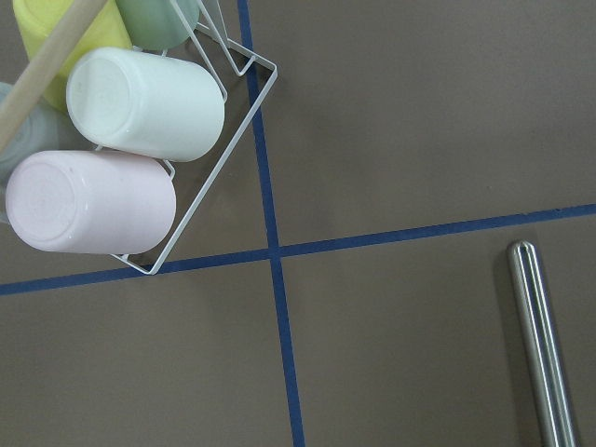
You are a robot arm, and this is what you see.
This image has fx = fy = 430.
Query: From the camera, how far is pixel (14, 201)? A rough figure will do.
Result: ~25 centimeters
Query: How far away does pixel (28, 367) sit from the point where this was shot? A rough figure will do.
Result: ~38 centimeters
Query: How long would a straight line from pixel (447, 323) to pixel (28, 367) be? A rough figure will do.
Result: ~38 centimeters
Query: Estimate the camera's range to pixel (442, 322). A rough figure will do.
Result: ~39 centimeters
Query: Depth reading at pixel (447, 323)? A rough figure will do.
Result: ~39 centimeters
Query: camera to pixel (468, 115) distance pls
A rough figure will do.
Result: ~41 centimeters
Query: So how far away from us is pixel (324, 387) in this picture? A rough figure will do.
Result: ~38 centimeters
Query: What depth does the camera see pixel (65, 273) at? A rough figure will do.
Result: ~40 centimeters
